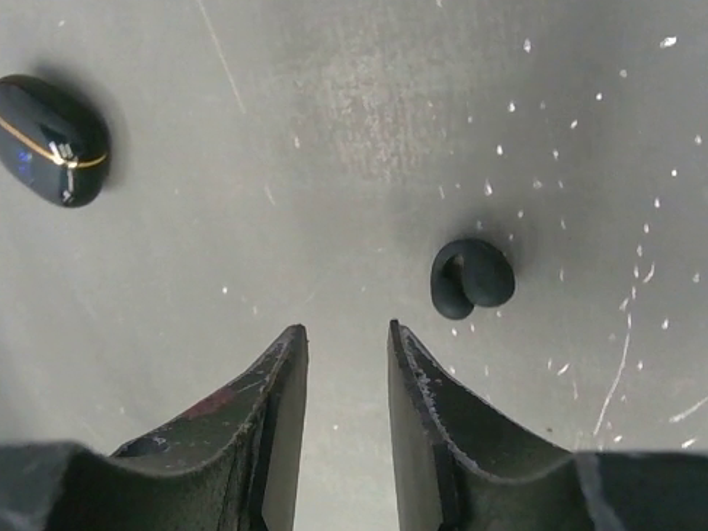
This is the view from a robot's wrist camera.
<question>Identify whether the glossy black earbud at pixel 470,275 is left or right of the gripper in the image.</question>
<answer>right</answer>
